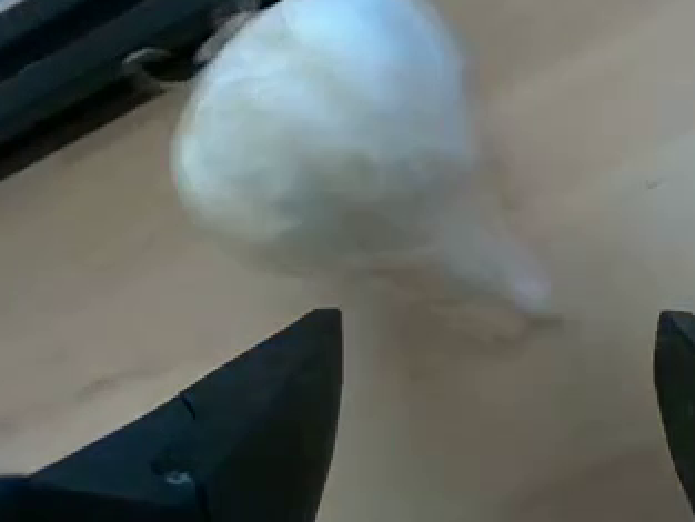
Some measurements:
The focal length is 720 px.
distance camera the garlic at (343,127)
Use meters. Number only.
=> 0.099
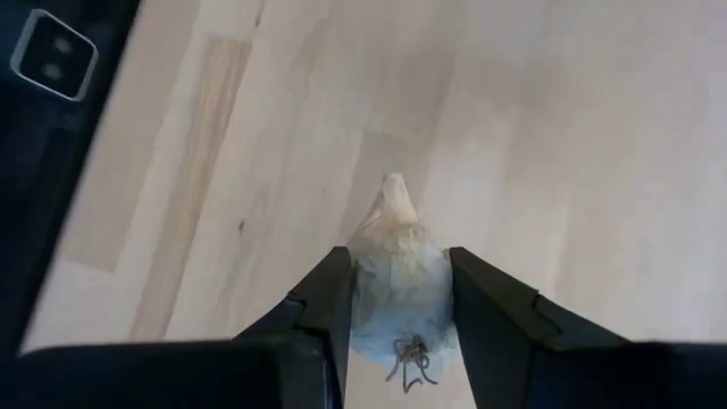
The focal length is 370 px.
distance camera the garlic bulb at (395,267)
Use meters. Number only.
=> 0.093
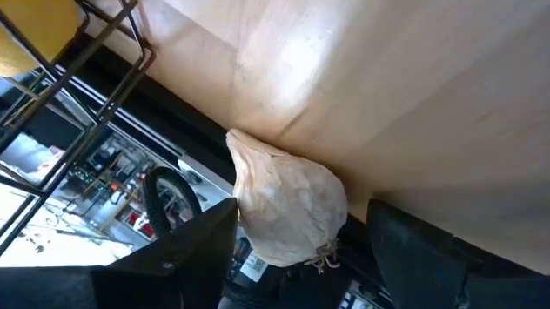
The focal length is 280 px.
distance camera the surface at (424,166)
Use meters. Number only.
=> 0.076
